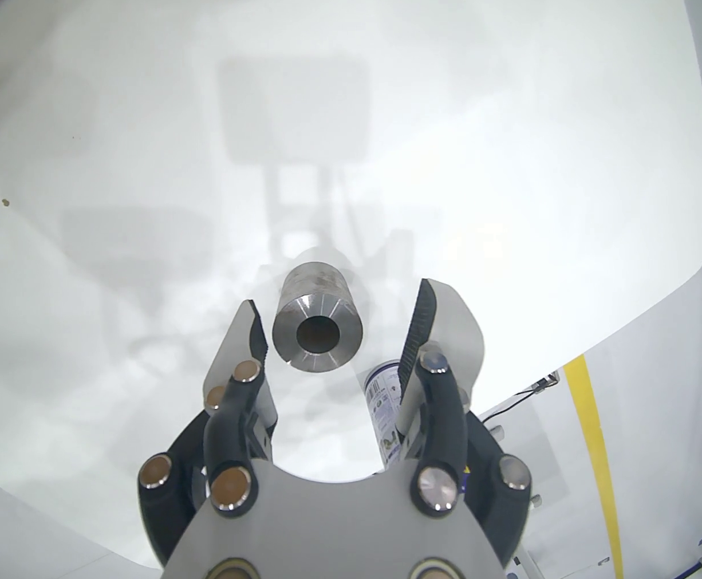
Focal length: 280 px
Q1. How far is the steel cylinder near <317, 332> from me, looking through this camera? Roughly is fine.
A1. Looks like 5 in.

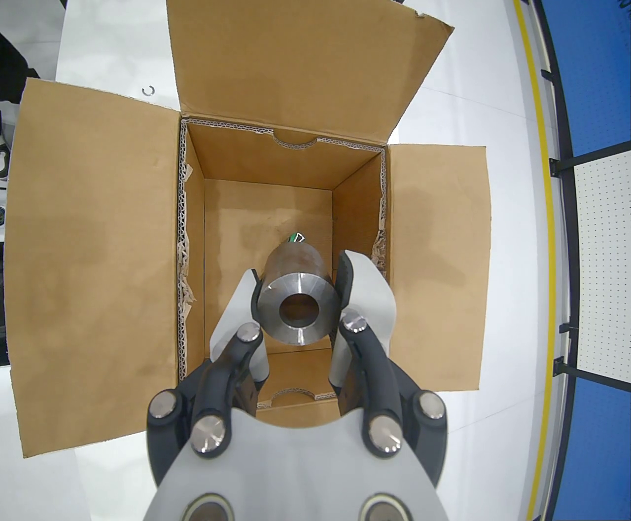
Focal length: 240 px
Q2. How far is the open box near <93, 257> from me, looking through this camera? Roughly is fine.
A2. Looks like 8 in.

